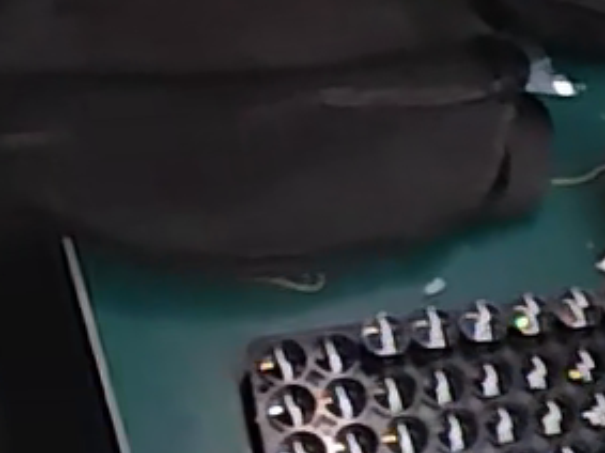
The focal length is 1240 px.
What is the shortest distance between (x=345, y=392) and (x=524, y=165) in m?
0.170

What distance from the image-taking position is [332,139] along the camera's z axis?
2.141 ft

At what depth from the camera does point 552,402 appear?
0.576m

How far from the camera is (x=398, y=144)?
65.0cm

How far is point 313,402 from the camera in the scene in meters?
0.563

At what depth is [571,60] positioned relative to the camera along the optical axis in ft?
2.382

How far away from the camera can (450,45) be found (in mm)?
665

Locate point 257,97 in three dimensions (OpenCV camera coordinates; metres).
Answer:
(-0.023, -0.068, 0.651)

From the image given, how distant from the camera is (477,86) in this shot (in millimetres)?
649

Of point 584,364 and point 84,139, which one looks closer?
point 584,364

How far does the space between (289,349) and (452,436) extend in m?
0.085

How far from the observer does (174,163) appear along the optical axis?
0.658 meters

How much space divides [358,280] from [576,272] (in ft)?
0.385

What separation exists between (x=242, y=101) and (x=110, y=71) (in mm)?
73

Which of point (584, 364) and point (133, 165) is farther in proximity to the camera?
point (133, 165)

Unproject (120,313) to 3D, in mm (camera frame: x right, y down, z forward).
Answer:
(-89, 42, 614)

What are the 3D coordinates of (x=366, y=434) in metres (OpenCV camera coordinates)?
(0.029, 0.093, 0.558)

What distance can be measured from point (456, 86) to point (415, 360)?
0.516 ft

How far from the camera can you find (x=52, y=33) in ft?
2.198

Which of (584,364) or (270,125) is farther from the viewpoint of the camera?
(270,125)

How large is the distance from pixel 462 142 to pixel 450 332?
117 mm
